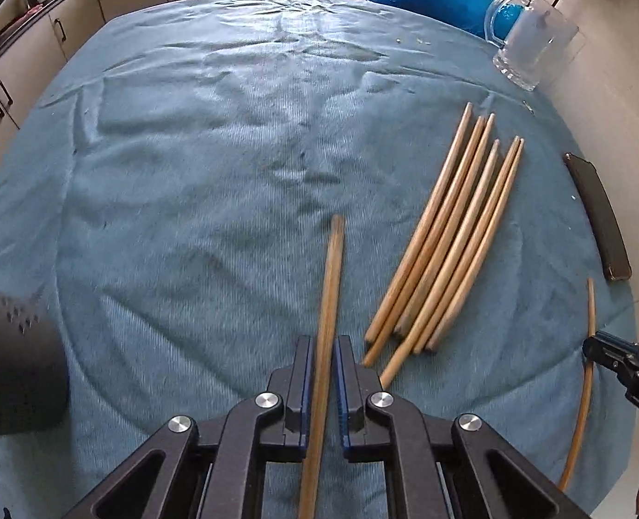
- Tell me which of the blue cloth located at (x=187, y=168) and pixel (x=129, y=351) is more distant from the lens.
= blue cloth located at (x=187, y=168)
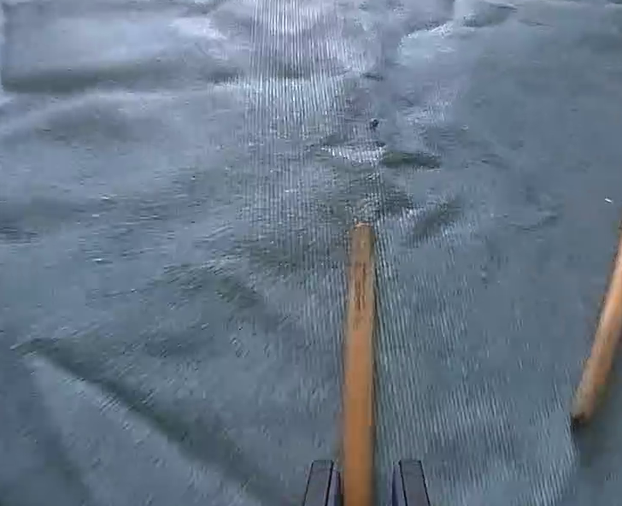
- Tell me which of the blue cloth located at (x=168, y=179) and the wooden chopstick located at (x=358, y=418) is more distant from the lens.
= blue cloth
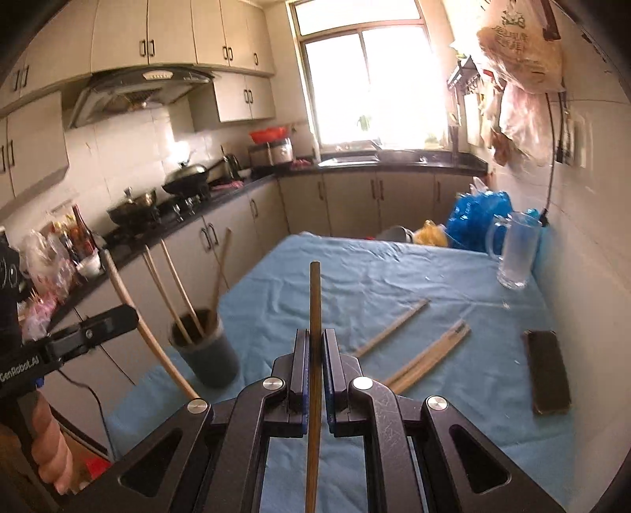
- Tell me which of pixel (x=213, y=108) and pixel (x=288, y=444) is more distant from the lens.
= pixel (x=213, y=108)
